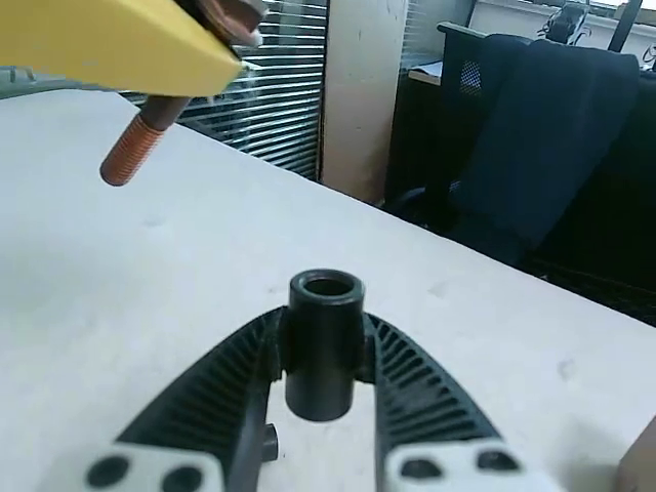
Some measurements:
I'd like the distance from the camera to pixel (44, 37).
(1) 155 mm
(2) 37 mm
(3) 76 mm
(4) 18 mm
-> (3) 76 mm
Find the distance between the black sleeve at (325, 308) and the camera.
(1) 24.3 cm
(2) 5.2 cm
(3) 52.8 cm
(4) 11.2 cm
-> (4) 11.2 cm
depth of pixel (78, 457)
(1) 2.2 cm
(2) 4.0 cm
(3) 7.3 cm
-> (3) 7.3 cm
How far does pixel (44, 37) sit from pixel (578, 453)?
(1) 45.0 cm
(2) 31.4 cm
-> (2) 31.4 cm
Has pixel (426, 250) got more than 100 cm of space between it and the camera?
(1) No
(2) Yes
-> (1) No
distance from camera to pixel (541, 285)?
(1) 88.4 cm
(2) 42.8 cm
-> (2) 42.8 cm
